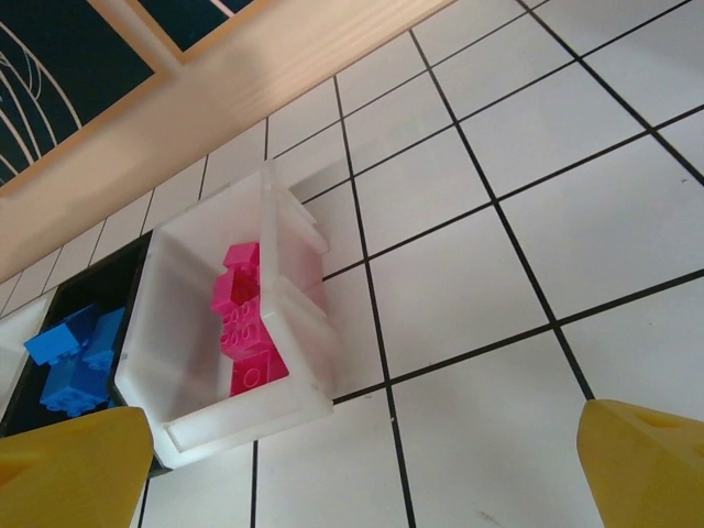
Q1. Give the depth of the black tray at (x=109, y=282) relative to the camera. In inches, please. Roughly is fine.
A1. ~15 in

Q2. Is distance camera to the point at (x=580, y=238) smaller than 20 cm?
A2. no

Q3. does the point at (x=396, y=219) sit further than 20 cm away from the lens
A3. yes

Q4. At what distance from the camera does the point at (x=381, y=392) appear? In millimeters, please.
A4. ~260 mm

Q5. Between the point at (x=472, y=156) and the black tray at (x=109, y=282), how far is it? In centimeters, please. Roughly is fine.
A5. ~32 cm

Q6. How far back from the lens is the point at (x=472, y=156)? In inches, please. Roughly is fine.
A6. ~13 in

